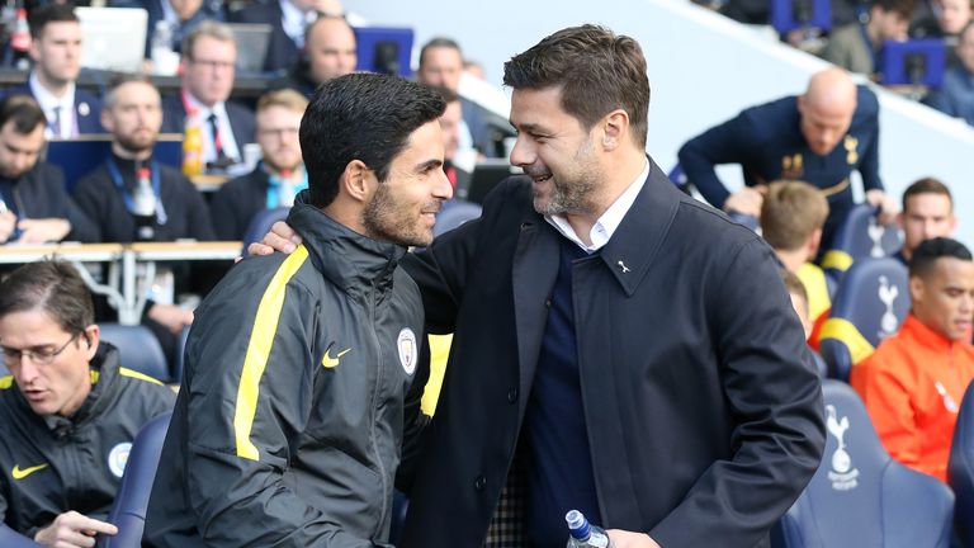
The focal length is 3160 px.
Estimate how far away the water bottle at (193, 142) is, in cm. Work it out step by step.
Edges: (192, 114), (192, 178)
Actual size ≈ 33.4 cm
Size in the image = 178 - 114 = 64 px
Distance = focal length · actual size / size in the image = 3160 · 33.4 / 64 = 1649.1 cm
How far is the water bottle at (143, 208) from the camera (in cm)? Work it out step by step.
Edges: (146, 165), (143, 240)
Actual size ≈ 33.6 cm
Size in the image = √((146 - 143)² + (240 - 165)²) = 75 px
Distance = focal length · actual size / size in the image = 3160 · 33.6 / 75 = 1415.7 cm
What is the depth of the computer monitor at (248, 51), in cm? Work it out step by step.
Edges: (248, 23), (248, 73)
Actual size ≈ 31.1 cm
Size in the image = 73 - 23 = 50 px
Distance = focal length · actual size / size in the image = 3160 · 31.1 / 50 = 1965.5 cm
